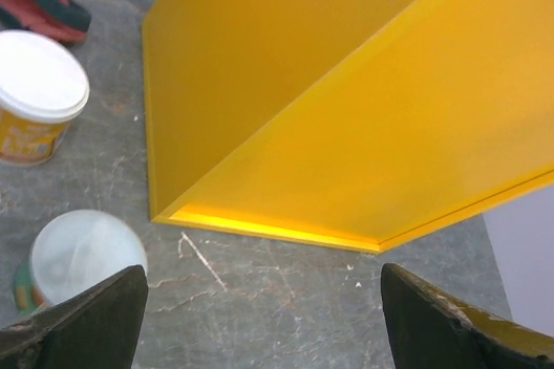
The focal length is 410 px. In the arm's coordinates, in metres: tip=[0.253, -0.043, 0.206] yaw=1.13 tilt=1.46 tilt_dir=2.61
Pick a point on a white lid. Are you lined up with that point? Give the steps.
White lid: at (34, 78)
Going straight down, the gripper lands at: (80, 363)
Offset right in the image ≈ -0.090 m
Offset up in the image ≈ 0.152 m
Image right, in the arm's axes = (cos(yaw), sin(yaw)) = (cos(1.13), sin(1.13)) = (0.427, 0.904)
Image up, in the arm's axes = (-sin(yaw), cos(yaw)) = (-0.904, 0.427)
Move = offset right × image right + offset up × image up = -0.090 × (0.427, 0.904) + 0.152 × (-0.904, 0.427) = (-0.176, -0.016) m
Target = tip + move = (0.253, -0.043) + (-0.176, -0.016) = (0.077, -0.059) m
Length of the move = √((-0.176)² + (-0.016)²) = 0.177 m
Lined up (within 0.02 m)? 0.177 ≥ 0.02, so no
